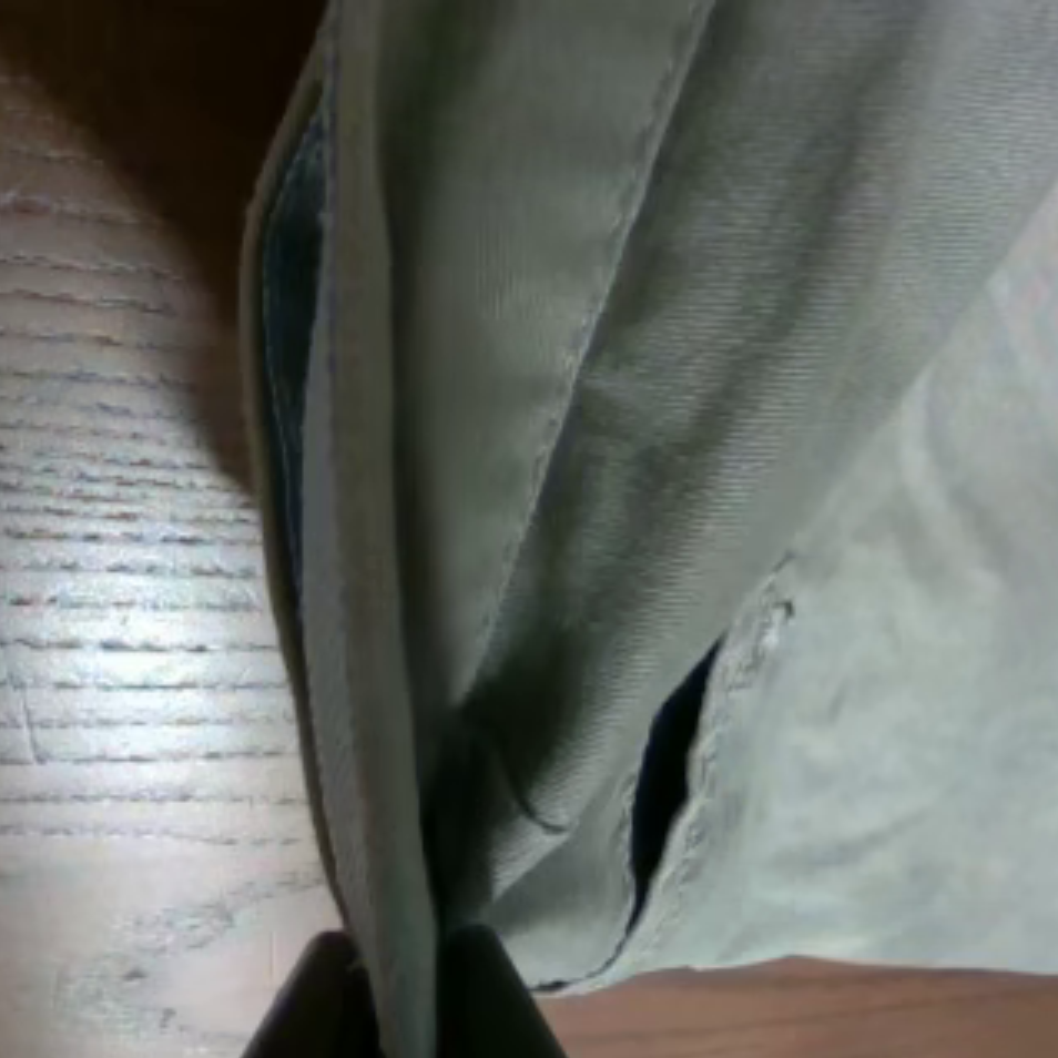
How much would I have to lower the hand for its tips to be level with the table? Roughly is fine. Approximately 3 inches
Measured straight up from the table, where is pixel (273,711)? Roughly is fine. Approximately 0 inches
